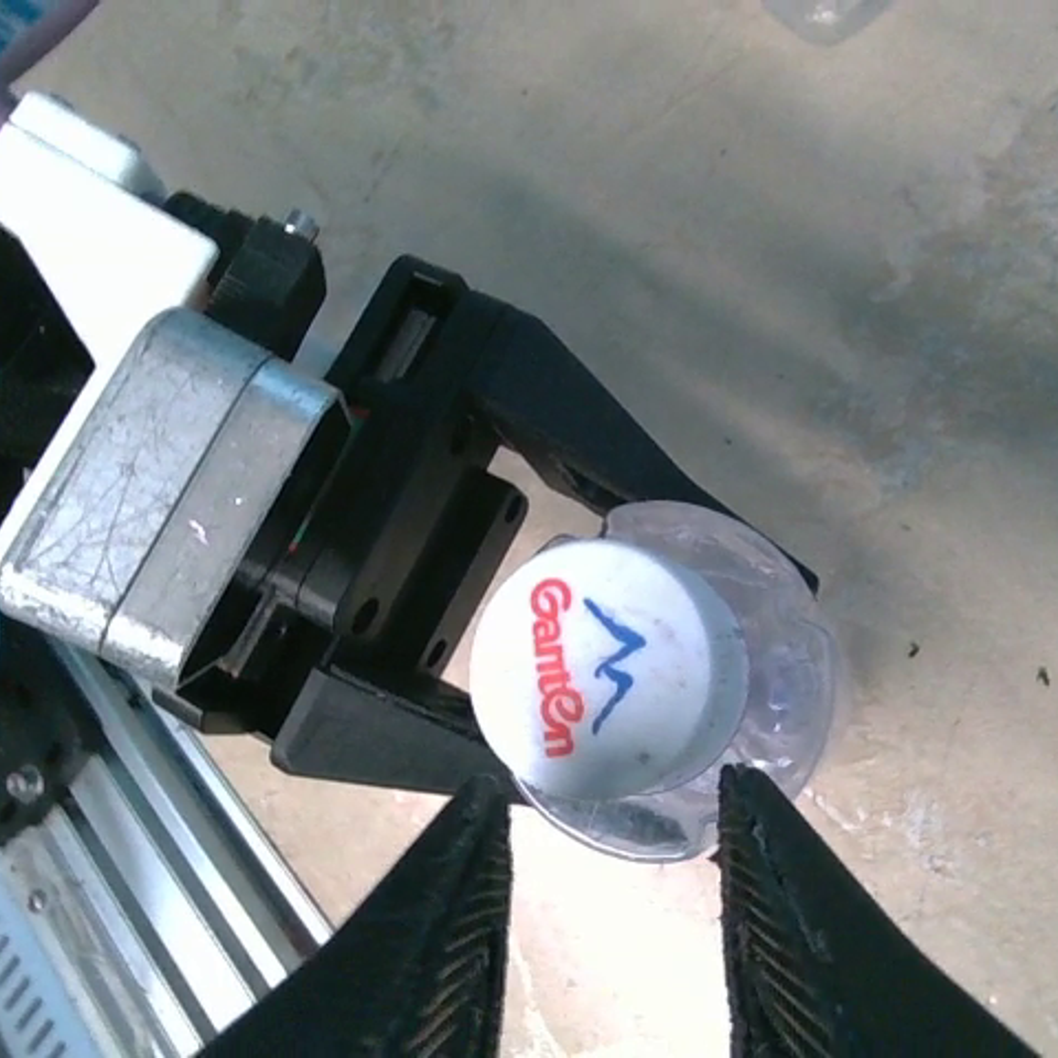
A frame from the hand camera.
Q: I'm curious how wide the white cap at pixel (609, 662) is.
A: Roughly 3.4 centimeters.
